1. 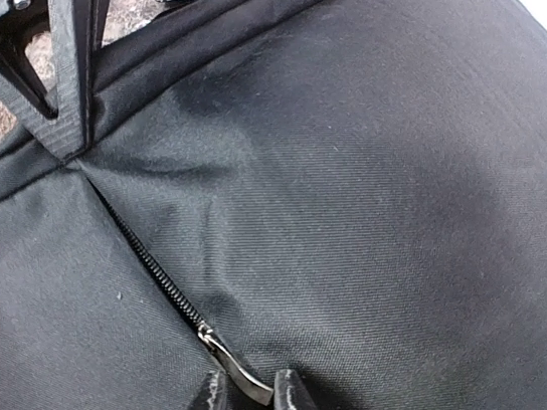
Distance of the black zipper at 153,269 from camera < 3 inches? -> no
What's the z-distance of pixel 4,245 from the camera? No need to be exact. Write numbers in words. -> four inches
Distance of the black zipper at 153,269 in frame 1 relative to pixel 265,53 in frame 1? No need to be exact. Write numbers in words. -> four inches
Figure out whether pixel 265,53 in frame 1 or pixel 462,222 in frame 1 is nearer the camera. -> pixel 462,222 in frame 1
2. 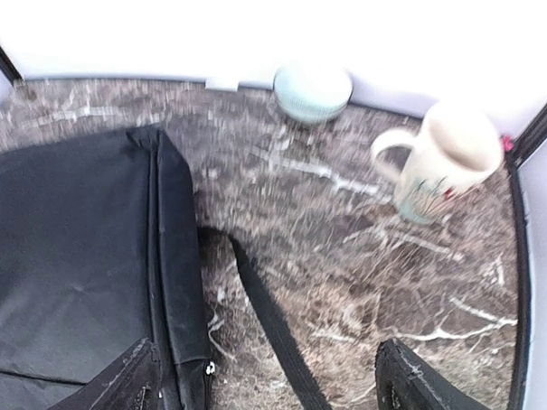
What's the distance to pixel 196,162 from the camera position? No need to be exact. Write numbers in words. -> seventeen inches
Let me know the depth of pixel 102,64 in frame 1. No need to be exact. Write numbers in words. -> five inches
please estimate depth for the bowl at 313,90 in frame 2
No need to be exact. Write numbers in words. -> seventeen inches
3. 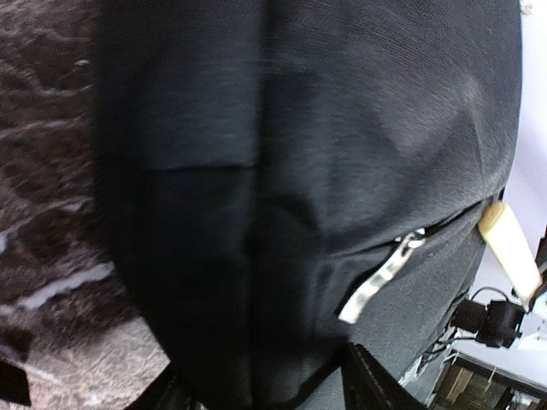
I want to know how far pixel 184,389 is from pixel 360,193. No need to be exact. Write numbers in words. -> three inches
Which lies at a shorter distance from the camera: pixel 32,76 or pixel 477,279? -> pixel 32,76
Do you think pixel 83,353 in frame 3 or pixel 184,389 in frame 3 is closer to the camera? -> pixel 184,389 in frame 3
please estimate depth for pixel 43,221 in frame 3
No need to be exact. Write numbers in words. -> three inches
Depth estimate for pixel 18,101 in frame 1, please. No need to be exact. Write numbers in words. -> four inches
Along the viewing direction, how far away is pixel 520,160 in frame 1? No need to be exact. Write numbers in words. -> five inches
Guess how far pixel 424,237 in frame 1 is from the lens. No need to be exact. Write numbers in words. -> four inches
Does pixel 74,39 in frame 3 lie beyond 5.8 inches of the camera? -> no
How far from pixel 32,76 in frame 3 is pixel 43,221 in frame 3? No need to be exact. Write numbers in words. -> two inches
